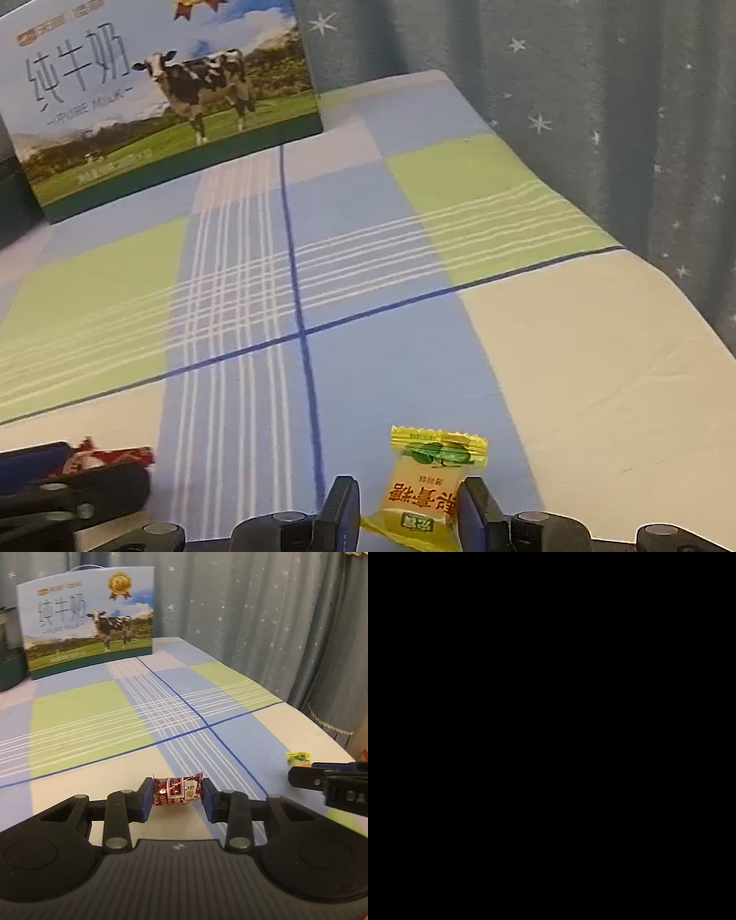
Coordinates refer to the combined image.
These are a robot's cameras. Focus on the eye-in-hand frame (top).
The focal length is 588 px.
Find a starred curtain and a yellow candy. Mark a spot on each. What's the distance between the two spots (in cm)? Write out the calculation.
Starred curtain: pixel (684, 5), depth ≈ 67.7 cm
Yellow candy: pixel (423, 492), depth ≈ 15.3 cm
Difference across the image ≈ 67.6 cm
Depth difference = 67.7 - 15.3 = 52.4 cm
Distance = √(difference across the image² + depth difference²) = √(67.6² + 52.4²) = 85.5 cm
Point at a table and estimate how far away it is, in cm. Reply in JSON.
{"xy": [605, 357], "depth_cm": 23.5}
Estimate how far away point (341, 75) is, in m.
0.64
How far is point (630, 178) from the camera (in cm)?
86.0
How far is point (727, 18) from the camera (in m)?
0.68
